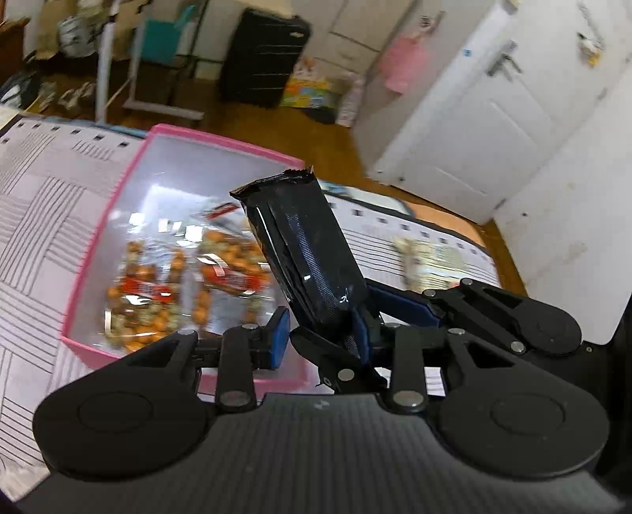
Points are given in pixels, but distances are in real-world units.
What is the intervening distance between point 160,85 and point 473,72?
4.663 ft

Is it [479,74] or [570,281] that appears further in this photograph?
[570,281]

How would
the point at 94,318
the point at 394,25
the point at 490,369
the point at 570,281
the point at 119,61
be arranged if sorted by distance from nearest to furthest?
1. the point at 490,369
2. the point at 94,318
3. the point at 119,61
4. the point at 570,281
5. the point at 394,25

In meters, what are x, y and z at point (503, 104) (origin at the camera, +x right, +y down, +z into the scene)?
(0.902, -0.686, 1.120)

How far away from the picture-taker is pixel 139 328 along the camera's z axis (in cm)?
24.4

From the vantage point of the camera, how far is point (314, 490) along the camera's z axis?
0.036 meters

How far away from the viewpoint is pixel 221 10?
3.537 feet

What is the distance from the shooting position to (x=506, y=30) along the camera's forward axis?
2.658 feet

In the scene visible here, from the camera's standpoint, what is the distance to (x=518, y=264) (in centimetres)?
154.7

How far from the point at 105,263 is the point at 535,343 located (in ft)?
1.093

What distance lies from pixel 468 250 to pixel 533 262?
1.240 m

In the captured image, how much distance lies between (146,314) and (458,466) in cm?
29.9

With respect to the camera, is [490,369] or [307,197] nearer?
[490,369]

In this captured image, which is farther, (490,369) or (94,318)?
(94,318)

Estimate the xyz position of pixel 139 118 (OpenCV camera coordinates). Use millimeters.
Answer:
(-767, -537, 1007)

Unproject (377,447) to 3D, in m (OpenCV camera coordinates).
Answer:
(0.011, 0.038, 0.045)

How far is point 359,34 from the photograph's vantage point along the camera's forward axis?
136.8cm

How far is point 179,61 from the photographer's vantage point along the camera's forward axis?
1.125 meters

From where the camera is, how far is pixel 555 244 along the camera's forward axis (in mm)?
1312

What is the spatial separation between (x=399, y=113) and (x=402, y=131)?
0.106 meters

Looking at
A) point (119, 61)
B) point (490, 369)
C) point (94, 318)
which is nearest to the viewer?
point (490, 369)

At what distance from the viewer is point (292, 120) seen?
151.7 centimetres

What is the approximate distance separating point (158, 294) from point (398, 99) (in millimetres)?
1414
